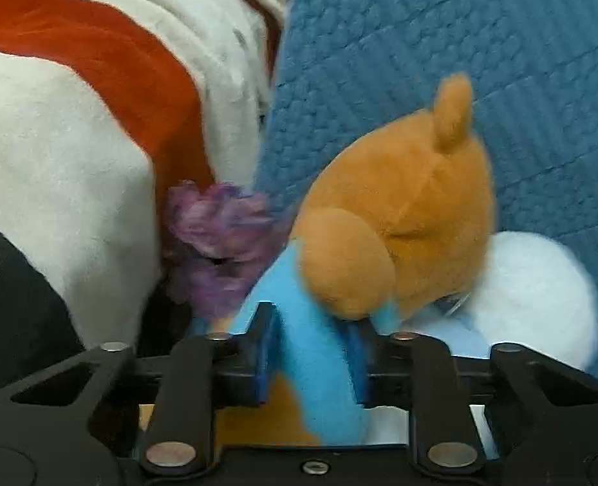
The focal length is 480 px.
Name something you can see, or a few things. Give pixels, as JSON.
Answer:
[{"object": "brown bear", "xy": [400, 210]}]

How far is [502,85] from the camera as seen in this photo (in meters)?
0.24

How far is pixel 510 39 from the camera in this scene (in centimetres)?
22.7

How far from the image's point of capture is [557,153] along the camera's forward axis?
258 mm

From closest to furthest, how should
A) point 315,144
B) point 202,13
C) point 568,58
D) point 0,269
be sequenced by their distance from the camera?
point 0,269
point 568,58
point 315,144
point 202,13

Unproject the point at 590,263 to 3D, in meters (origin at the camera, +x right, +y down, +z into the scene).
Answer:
(0.206, 0.018, 0.299)

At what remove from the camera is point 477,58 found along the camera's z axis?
238mm

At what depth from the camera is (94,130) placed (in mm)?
236

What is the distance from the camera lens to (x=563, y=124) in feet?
0.81

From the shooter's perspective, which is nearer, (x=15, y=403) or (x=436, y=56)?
(x=15, y=403)

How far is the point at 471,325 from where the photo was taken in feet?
0.82

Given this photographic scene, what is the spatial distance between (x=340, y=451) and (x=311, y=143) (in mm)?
240

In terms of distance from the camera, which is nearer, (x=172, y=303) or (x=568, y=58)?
(x=568, y=58)

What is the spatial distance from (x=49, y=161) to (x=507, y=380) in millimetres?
215

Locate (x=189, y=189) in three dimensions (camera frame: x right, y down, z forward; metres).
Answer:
(-0.069, -0.033, 0.300)

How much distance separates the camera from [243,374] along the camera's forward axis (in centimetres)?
9.5

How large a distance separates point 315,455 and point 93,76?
0.831ft

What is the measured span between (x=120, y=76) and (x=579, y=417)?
0.28 m
